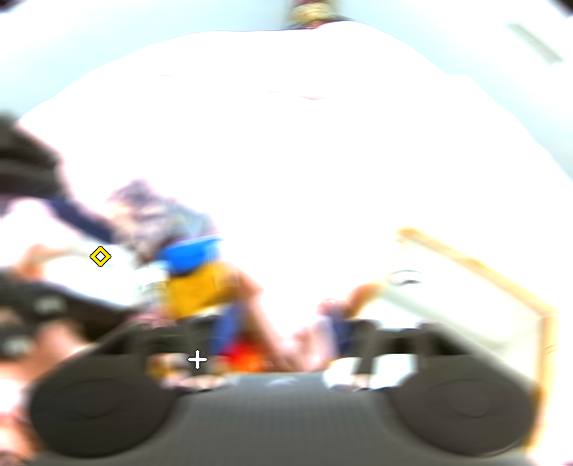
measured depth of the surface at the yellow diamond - 16.8 centimeters
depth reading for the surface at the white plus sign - 6.6 centimeters
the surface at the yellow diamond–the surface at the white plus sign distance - 15.3 centimeters
